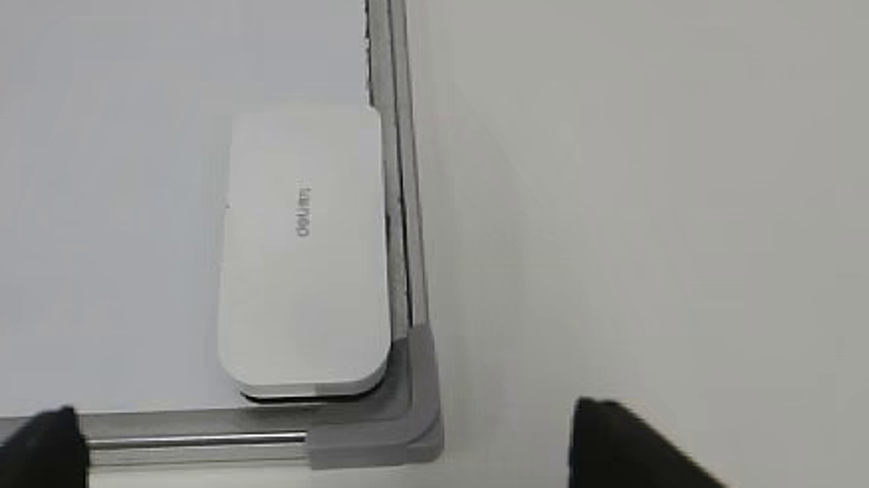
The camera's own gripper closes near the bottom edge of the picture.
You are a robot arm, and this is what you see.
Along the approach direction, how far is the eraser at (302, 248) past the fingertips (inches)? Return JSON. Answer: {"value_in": 10.1}
